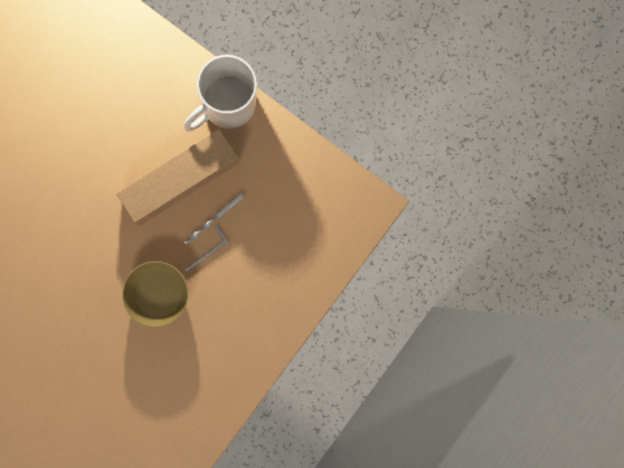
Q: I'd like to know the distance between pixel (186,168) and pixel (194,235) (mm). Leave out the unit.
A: 104
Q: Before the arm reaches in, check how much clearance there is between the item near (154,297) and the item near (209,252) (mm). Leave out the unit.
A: 14
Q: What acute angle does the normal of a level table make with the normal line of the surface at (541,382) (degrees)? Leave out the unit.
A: 90
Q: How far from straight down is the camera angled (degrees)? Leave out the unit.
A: 6
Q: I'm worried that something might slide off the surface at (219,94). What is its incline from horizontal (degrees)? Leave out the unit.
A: 0
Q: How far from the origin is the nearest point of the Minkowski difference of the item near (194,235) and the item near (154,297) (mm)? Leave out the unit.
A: 43
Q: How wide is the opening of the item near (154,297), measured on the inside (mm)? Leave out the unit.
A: 91
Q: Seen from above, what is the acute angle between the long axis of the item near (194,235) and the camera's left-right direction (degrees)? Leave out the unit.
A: 41
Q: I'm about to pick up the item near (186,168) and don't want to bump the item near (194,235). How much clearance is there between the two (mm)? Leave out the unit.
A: 39
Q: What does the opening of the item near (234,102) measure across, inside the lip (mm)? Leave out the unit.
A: 77
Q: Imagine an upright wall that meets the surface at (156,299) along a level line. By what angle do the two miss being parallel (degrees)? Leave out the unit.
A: 90
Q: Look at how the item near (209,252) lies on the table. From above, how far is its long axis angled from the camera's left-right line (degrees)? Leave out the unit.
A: 37
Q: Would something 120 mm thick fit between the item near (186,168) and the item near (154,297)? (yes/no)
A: No
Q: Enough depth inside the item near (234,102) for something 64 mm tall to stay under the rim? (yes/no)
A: Yes
